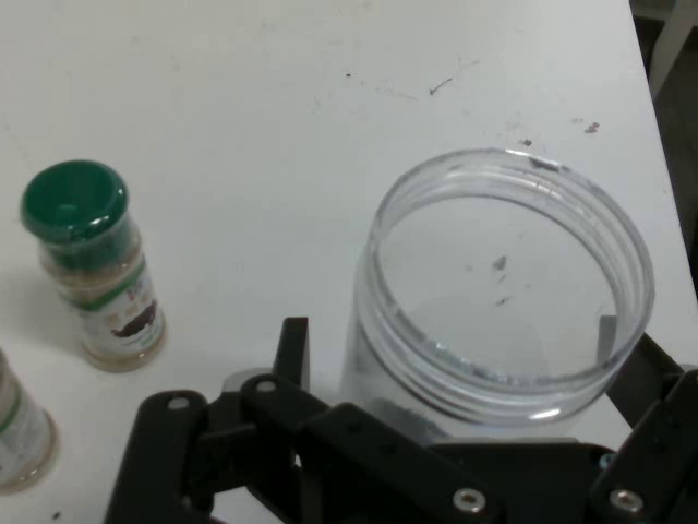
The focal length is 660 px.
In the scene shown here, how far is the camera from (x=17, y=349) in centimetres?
31.2

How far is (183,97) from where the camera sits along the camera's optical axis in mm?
413

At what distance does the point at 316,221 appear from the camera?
1.202ft

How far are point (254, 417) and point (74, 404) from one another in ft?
0.65

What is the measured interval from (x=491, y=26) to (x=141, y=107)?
0.25m

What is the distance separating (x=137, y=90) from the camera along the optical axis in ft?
1.36

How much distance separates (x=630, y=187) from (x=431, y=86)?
0.14 m

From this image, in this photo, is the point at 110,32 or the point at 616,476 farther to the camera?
the point at 110,32

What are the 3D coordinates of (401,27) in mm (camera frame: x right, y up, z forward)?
(36, 164, 466)

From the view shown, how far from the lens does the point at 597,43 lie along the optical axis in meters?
0.47

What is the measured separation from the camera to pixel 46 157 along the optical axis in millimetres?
378

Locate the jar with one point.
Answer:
(508, 274)

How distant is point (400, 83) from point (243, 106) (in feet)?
0.34

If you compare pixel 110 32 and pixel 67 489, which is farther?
pixel 110 32

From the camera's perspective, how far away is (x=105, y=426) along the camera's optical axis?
0.29 metres

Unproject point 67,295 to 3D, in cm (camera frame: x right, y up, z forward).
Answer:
(-11.1, -1.3, 26.1)

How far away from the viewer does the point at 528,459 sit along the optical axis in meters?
0.12

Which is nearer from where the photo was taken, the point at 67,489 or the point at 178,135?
the point at 67,489
